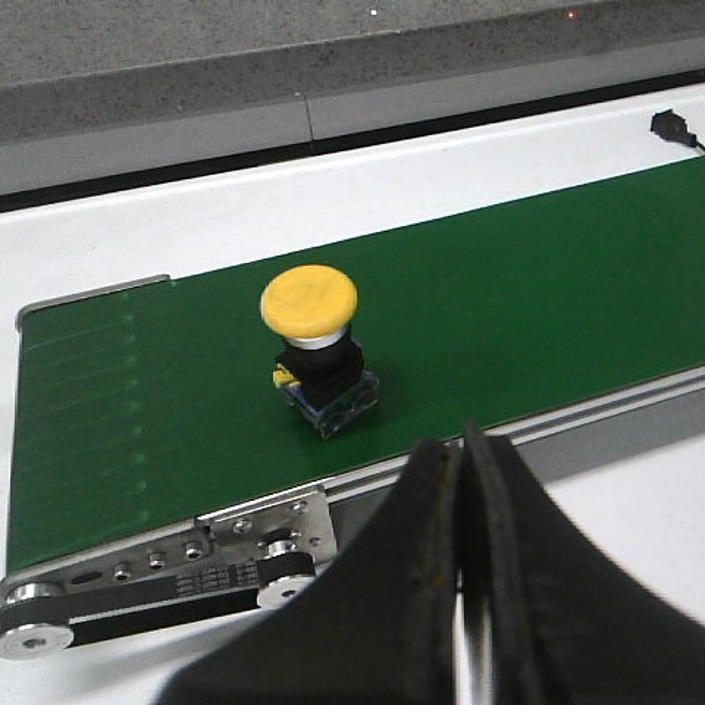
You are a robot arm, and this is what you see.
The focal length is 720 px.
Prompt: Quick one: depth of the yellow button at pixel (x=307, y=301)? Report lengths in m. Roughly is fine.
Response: 0.28 m

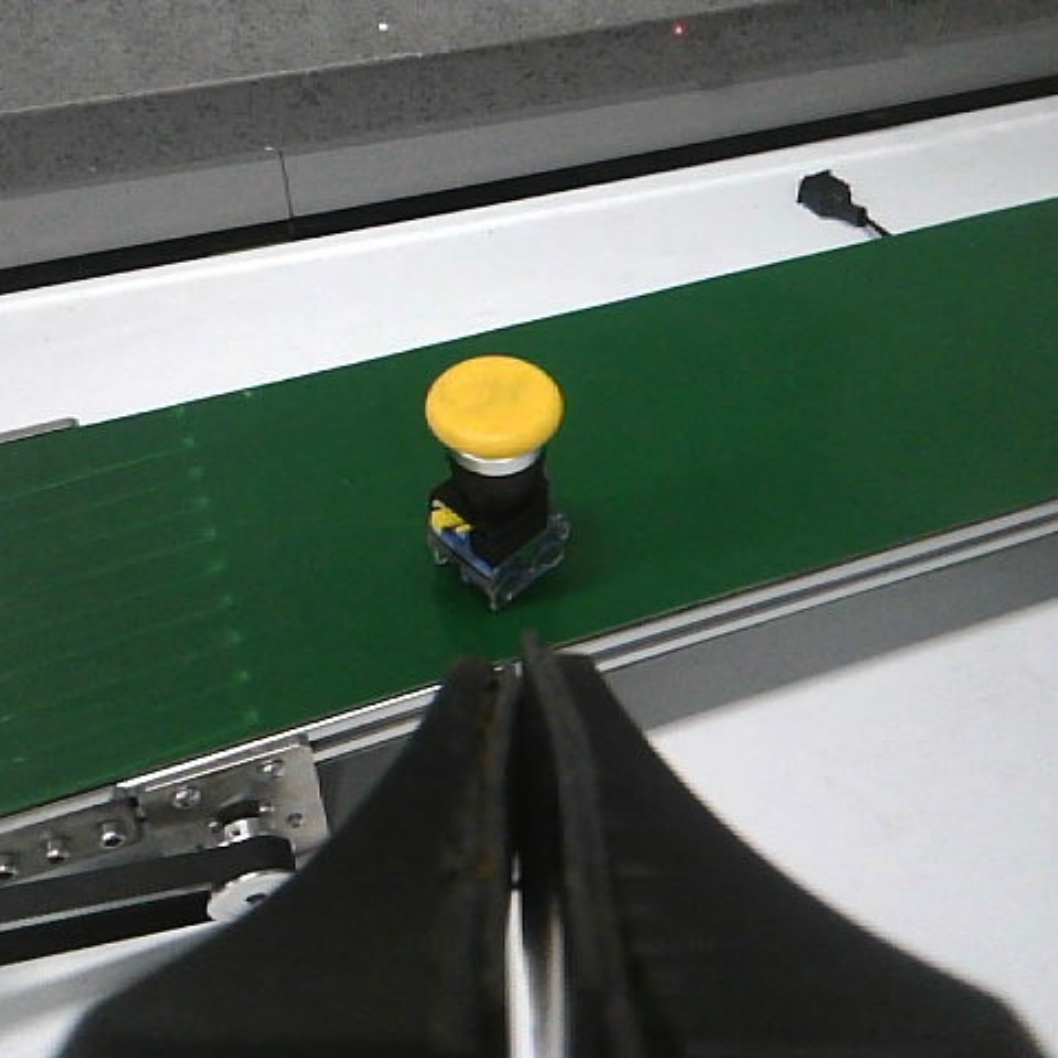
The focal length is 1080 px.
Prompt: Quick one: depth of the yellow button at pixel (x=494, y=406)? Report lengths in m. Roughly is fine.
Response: 0.29 m

